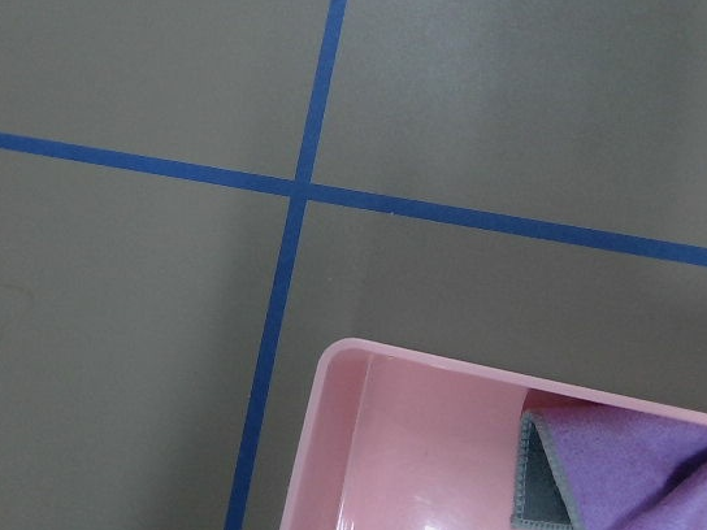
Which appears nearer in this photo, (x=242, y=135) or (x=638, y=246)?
(x=638, y=246)

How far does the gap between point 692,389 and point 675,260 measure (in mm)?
70

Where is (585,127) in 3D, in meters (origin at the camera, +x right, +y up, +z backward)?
(0.132, 0.078, -0.338)

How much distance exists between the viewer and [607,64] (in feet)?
1.110

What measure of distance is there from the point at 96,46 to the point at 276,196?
0.512 feet

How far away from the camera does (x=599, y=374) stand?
328 mm

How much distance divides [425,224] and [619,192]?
110 mm

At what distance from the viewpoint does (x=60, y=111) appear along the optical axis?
384mm

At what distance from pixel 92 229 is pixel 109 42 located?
0.396ft

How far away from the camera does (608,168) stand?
33.5cm

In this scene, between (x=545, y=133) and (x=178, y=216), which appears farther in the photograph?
(x=178, y=216)

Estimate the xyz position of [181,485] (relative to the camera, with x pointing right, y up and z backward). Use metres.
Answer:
(-0.100, -0.128, -0.356)

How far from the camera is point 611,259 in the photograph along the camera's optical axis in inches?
13.05

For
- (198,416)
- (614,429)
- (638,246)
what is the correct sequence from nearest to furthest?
1. (614,429)
2. (638,246)
3. (198,416)

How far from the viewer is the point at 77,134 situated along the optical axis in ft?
1.251

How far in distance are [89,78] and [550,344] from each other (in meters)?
0.326

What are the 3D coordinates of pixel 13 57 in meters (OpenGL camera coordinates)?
(-0.222, 0.135, -0.392)

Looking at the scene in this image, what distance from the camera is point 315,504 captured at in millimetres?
280

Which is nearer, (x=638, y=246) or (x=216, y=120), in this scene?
(x=638, y=246)

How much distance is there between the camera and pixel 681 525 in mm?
284

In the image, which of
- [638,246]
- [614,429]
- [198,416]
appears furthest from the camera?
[198,416]

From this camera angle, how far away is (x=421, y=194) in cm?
34.8

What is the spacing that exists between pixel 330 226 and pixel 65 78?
0.653 ft
